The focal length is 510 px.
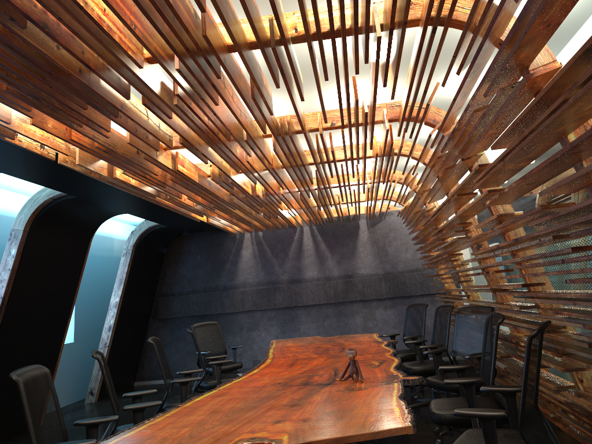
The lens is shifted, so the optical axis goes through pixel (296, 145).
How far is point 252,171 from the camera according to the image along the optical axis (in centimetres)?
591

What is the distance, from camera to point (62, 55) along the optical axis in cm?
297

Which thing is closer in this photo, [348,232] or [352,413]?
[352,413]

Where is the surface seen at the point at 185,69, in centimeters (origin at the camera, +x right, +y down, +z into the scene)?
(-71, -49, 326)

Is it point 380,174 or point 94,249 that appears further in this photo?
point 94,249

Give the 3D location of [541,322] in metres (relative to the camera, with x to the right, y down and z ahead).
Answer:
(2.09, 1.50, 4.31)

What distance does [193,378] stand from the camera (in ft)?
16.7

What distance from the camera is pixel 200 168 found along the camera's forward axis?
656 cm

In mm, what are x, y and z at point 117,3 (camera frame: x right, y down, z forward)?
(-876, -696, 2482)

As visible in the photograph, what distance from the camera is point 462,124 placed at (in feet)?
13.4

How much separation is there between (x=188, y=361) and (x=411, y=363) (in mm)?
6044

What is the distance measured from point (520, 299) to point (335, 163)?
2366mm

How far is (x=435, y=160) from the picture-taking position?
17.2ft

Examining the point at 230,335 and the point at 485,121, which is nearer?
the point at 485,121

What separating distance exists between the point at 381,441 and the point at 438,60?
3.89 m

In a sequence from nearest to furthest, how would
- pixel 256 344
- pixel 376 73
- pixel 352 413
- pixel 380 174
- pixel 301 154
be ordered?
pixel 352 413 < pixel 376 73 < pixel 301 154 < pixel 380 174 < pixel 256 344

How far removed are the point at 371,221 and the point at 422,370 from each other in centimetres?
519

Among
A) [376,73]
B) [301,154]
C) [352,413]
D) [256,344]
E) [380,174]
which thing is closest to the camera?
[352,413]

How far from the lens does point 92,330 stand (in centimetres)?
1022

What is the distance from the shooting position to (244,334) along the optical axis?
10687 millimetres

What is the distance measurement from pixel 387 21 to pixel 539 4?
2.94 ft

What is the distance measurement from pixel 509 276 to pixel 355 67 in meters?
2.33

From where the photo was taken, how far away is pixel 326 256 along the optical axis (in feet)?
35.8
